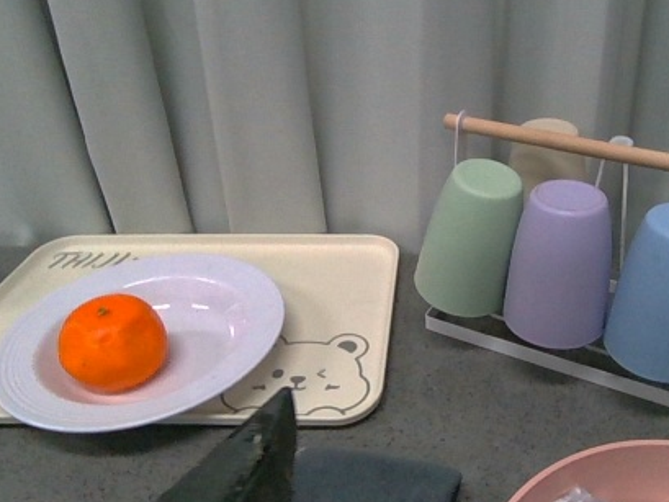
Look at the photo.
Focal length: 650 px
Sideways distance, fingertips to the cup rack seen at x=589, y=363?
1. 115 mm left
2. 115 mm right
2
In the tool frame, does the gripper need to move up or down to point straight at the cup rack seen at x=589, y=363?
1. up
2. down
2
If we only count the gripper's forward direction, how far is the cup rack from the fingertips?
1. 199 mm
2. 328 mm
2
